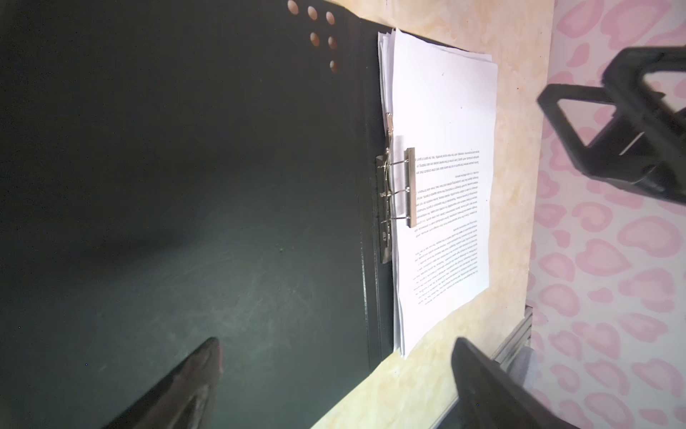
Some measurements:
[request] Looking at this photo, what's the depth of the metal fastener seen at (408, 186)? Tell me briefly.
[reply] 22.7 centimeters or so.
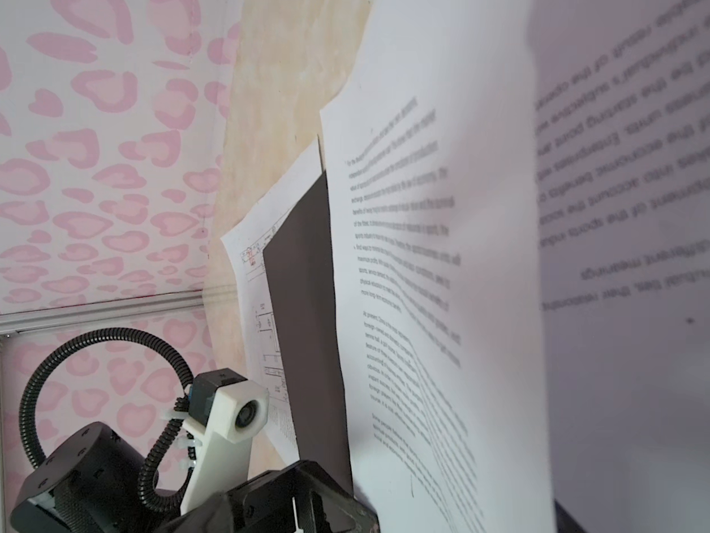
[request] Looking at this photo, what's the depth of the black folder seen at (305, 307)? Tell me briefly.
[reply] 32.4 centimeters or so.
